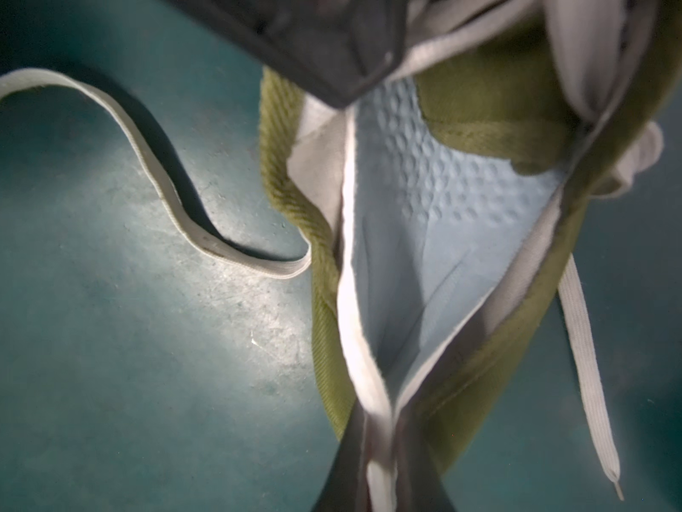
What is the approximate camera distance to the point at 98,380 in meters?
0.174

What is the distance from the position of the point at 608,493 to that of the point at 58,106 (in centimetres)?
36.3

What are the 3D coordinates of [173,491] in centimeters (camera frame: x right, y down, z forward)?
(-9.9, 13.1, 18.6)

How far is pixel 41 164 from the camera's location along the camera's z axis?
152 mm

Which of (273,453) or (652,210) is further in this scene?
(273,453)

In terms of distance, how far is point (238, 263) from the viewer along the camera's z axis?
0.150 m

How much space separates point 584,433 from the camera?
0.159 meters

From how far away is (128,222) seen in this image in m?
0.154

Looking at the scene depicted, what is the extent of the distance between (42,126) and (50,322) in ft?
0.300

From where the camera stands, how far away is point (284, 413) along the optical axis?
0.170 m

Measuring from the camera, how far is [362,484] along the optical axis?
0.200ft

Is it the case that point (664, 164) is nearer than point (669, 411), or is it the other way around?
point (664, 164)

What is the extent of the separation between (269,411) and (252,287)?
69 mm

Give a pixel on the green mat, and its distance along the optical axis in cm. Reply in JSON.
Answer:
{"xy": [113, 310], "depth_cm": 16.5}

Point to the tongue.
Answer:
(485, 128)

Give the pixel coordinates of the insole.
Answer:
(437,222)

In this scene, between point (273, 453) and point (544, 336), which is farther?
point (273, 453)

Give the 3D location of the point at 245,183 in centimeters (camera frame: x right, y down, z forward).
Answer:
(-4.5, -3.3, 14.6)

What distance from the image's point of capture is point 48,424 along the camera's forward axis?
18.2cm

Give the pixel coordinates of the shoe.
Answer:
(299, 208)

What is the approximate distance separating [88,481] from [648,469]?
0.341m
